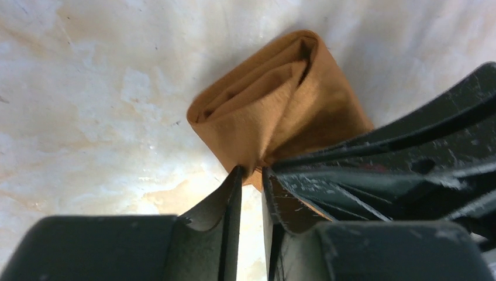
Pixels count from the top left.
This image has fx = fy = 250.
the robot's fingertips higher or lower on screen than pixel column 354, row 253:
Higher
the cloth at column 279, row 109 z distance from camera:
12.8 centimeters
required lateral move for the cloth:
Right
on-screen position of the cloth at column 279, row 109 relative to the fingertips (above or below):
Above
